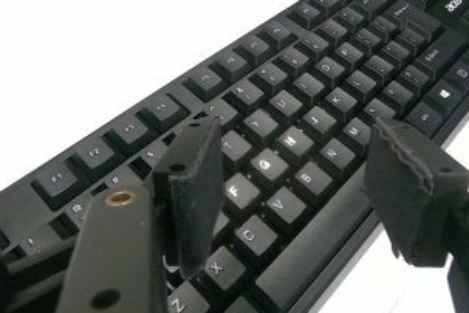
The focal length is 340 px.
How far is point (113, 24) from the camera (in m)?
0.225
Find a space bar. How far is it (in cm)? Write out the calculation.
Position in the image: (282, 282)
Opposite edges: (305, 228), (334, 254)
Apparent span = sqrt((334 - 305)^2 + (254 - 228)^2) = 39 px
True span ≈ 1.6 cm
Distance = focal length * true span / apparent span = 340 * 1.6 / 39 = 13.9 cm
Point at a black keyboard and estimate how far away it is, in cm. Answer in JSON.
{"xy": [397, 55], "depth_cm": 19.8}
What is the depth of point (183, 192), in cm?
8.0
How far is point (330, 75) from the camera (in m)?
0.185
